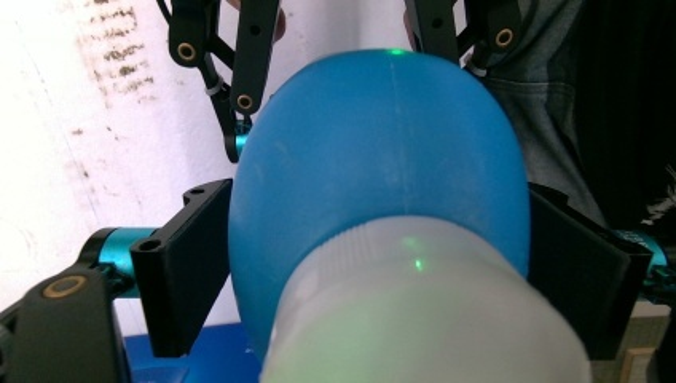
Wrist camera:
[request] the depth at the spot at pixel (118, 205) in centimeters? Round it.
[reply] about 27 centimetres
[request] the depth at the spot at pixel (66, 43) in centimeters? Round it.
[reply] about 23 centimetres
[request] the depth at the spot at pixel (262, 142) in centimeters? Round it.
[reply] about 8 centimetres
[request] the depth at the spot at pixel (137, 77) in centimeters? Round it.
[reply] about 24 centimetres
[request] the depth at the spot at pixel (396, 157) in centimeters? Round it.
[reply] about 7 centimetres
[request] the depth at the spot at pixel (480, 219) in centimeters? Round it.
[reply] about 7 centimetres
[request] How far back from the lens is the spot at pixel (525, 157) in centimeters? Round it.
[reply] about 39 centimetres
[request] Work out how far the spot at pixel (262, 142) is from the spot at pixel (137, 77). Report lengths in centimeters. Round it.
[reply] about 22 centimetres
